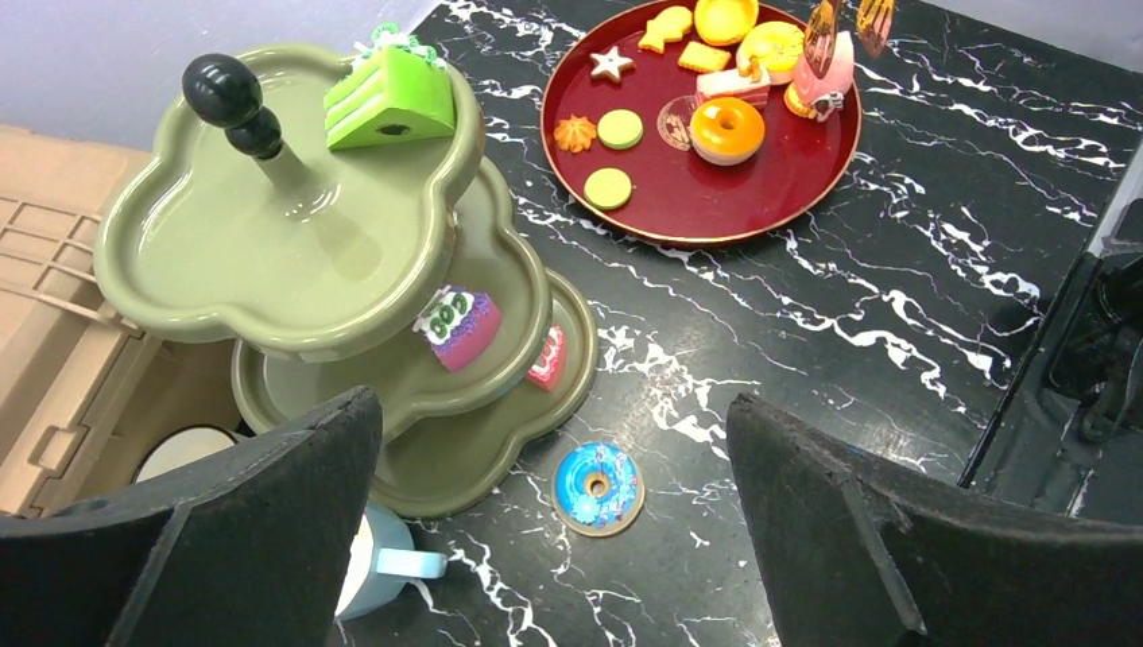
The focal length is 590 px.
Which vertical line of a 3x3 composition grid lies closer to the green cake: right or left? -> Left
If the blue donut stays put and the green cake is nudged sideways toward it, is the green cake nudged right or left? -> Right
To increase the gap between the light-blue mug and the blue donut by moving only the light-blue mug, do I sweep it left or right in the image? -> Left
